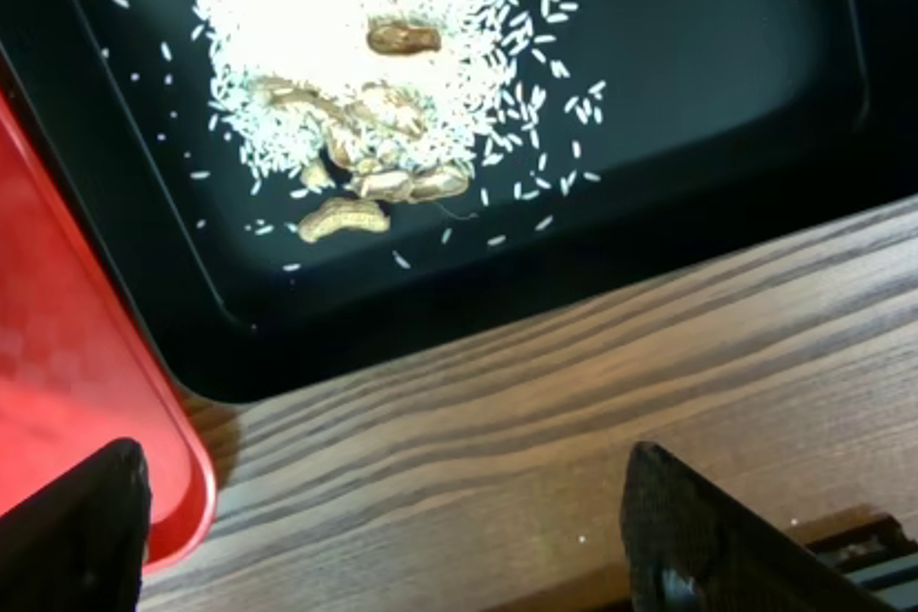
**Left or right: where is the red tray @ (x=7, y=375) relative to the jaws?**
Left, judging by the image.

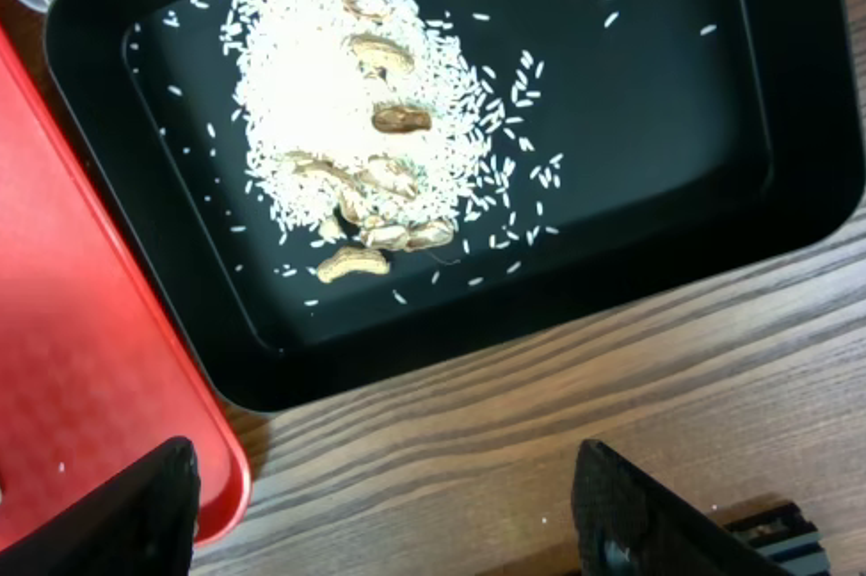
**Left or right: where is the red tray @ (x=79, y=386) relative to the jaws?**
Left, judging by the image.

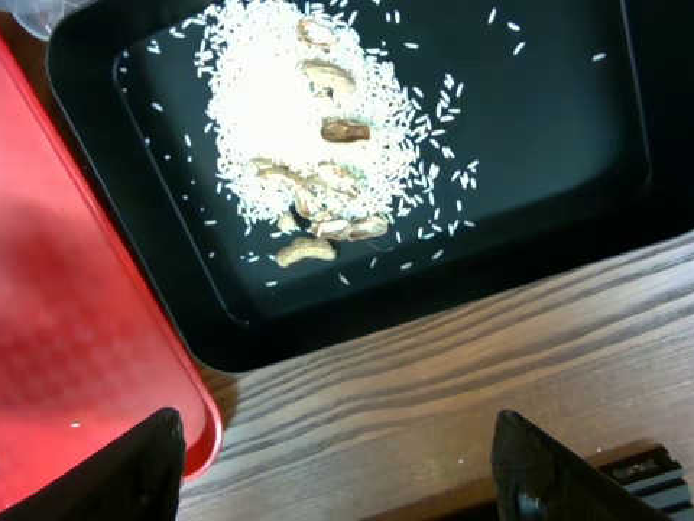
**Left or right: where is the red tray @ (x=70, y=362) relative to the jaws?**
Left, judging by the image.

